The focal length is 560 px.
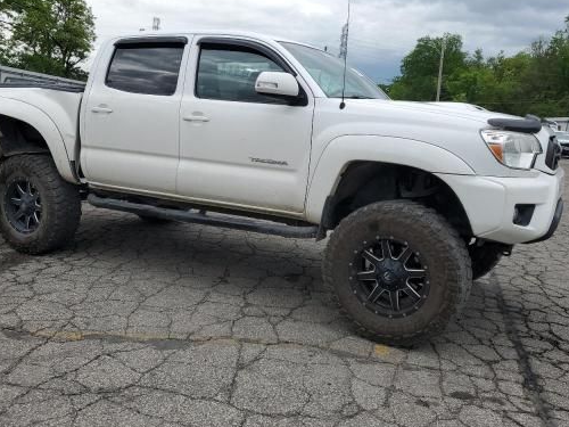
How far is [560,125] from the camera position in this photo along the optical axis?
35347 mm

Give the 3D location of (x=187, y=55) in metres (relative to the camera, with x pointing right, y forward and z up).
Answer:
(-0.74, 4.25, 1.21)

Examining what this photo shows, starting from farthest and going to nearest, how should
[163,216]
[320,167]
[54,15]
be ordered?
[54,15] → [163,216] → [320,167]

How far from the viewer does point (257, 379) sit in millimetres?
2981

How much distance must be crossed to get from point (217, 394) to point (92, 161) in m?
2.50

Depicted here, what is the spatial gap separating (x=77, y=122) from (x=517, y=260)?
4550mm

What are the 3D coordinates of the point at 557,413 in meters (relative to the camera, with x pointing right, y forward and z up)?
(1.38, 2.86, -1.01)

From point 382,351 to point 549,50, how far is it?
68394 mm

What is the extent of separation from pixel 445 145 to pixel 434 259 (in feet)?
2.18

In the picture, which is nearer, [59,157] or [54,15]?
[59,157]

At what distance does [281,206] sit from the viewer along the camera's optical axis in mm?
3849

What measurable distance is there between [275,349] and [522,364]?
1501 millimetres

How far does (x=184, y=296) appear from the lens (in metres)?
4.16

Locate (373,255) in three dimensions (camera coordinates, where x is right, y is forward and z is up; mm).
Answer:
(553, 3474, -260)

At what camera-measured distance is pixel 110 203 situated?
4628 mm

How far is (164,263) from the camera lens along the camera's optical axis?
196 inches

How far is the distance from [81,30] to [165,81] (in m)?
56.3

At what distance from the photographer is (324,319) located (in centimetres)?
393

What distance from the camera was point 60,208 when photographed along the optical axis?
4715mm

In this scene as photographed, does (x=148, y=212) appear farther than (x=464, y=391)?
Yes

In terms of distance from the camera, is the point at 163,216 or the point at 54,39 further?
the point at 54,39

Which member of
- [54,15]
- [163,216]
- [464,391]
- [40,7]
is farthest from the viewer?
[54,15]

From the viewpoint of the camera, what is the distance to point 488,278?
523cm
